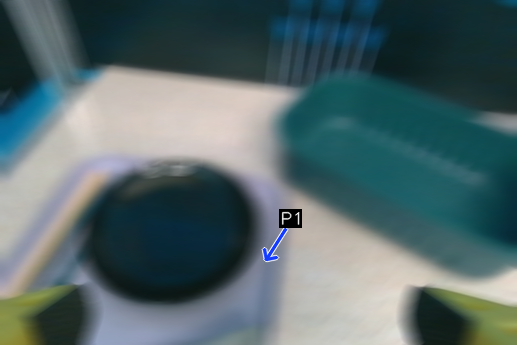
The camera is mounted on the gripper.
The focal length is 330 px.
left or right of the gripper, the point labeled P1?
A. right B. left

A

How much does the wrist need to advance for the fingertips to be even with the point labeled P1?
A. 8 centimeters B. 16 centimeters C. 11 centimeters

B

